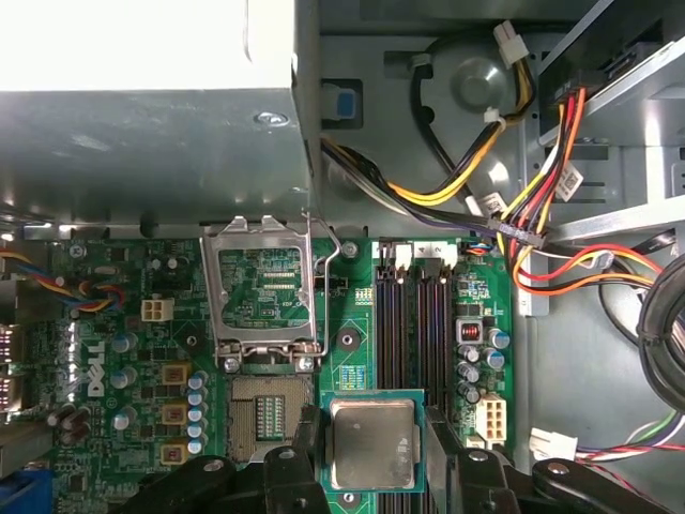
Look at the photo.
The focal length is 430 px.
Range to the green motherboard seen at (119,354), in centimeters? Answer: About 20cm
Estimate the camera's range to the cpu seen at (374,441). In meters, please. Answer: About 0.15m
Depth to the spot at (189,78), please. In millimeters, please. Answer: About 66mm
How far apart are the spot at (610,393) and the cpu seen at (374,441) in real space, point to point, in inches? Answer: About 6in
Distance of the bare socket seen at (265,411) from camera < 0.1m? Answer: No
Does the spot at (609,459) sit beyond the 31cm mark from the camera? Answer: No
